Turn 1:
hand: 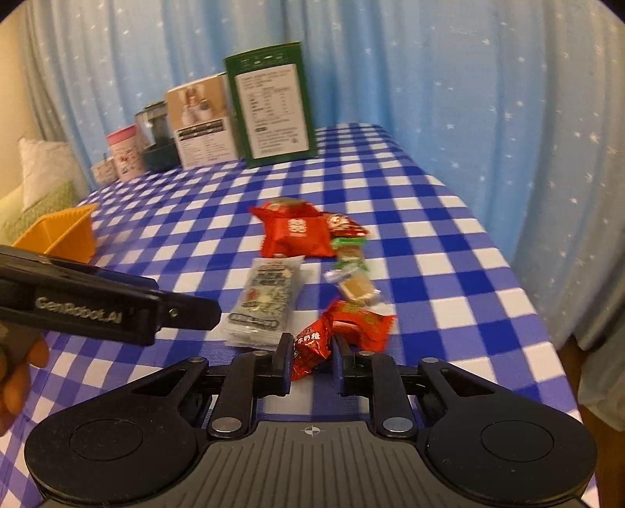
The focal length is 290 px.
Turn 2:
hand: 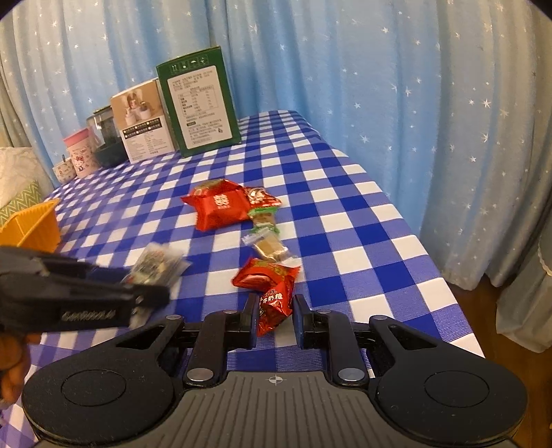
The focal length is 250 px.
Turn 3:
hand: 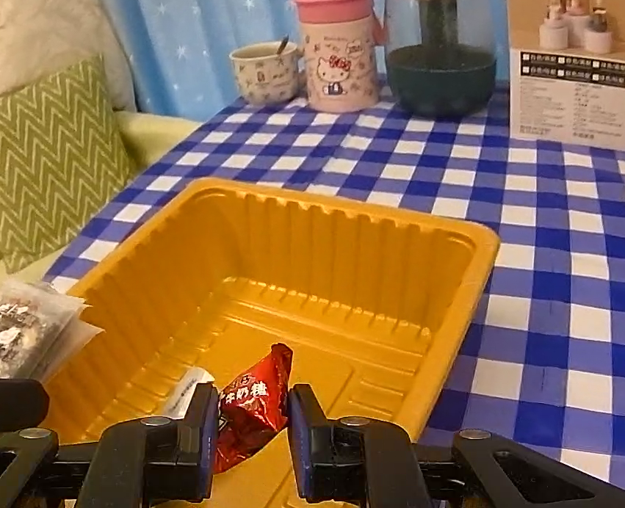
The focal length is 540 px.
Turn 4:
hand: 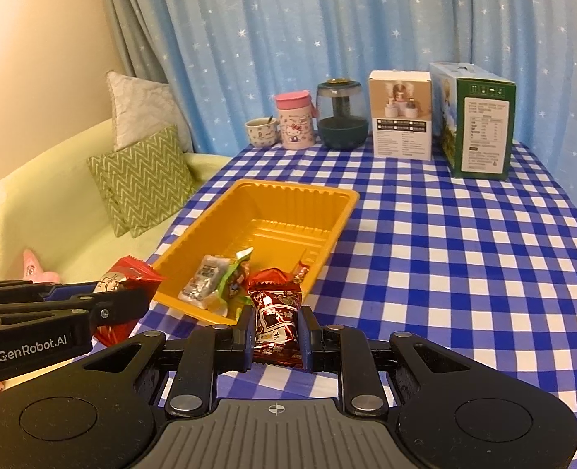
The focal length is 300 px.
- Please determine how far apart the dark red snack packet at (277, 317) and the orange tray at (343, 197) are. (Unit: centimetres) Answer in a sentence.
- The straight-line distance between the dark red snack packet at (277, 317) and the orange tray at (343, 197) is 34 cm.
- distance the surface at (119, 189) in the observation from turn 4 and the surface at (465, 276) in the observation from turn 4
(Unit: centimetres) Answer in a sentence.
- The vector from the surface at (119, 189) in the observation from turn 4 to the surface at (465, 276) in the observation from turn 4 has a length of 124 cm.
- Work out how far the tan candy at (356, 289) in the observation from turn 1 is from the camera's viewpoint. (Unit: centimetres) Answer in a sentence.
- The depth of the tan candy at (356, 289) in the observation from turn 1 is 21 cm.
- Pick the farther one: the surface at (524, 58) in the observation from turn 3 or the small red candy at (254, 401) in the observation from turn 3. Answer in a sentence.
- Depth comparison of the surface at (524, 58) in the observation from turn 3 and the small red candy at (254, 401) in the observation from turn 3: the farther is the surface at (524, 58) in the observation from turn 3.
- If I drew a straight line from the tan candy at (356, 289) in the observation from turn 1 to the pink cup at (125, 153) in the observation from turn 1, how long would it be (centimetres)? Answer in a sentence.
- The pink cup at (125, 153) in the observation from turn 1 lies at a distance from the tan candy at (356, 289) in the observation from turn 1 of about 70 cm.
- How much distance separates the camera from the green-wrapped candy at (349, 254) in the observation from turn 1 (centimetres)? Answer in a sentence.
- Relative to the camera, the green-wrapped candy at (349, 254) in the observation from turn 1 sits at a depth of 24 cm.
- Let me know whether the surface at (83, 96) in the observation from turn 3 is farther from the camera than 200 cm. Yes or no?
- No
